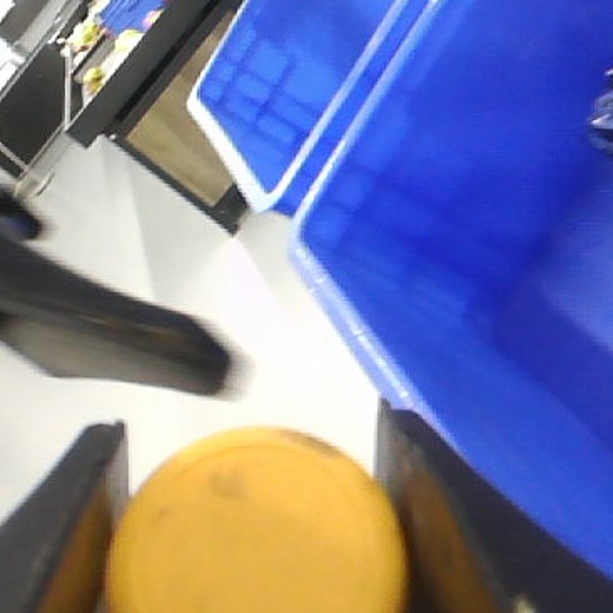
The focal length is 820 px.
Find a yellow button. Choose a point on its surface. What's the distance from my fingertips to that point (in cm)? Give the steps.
Where the fingertips would meet: pixel (258, 478), depth ~ 11.7 cm
Yellow button: pixel (259, 555), depth ~ 9.7 cm
Ahead = object depth - fingertip depth = 9.7 - 11.7 = -2.0 cm
Right of the fingertips ~ 0.0 cm
Down from the fingertips ~ 0.4 cm
Distance = sqrt(ahead**2 + right**2 + down**2) = sqrt((-2.0)**2 + 0.0**2 + 0.4**2) = 2.0 cm
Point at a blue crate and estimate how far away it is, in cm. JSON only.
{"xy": [582, 339], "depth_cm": 49.1}
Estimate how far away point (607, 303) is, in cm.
48.6
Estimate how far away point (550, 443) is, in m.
0.40
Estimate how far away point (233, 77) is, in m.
0.95
